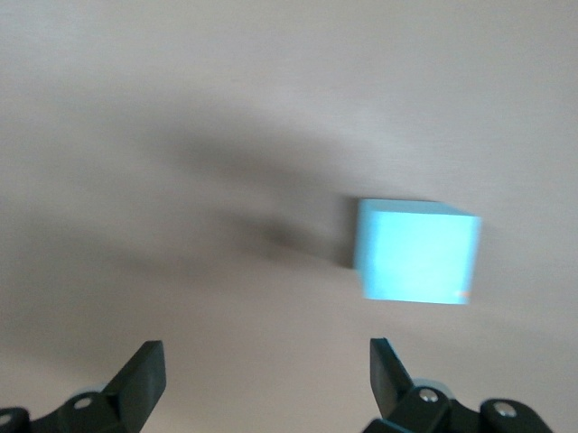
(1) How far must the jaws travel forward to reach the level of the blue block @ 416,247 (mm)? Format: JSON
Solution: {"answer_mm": 50}
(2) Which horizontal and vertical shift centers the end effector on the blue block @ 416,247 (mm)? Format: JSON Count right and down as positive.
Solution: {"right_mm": 87, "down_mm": -36}
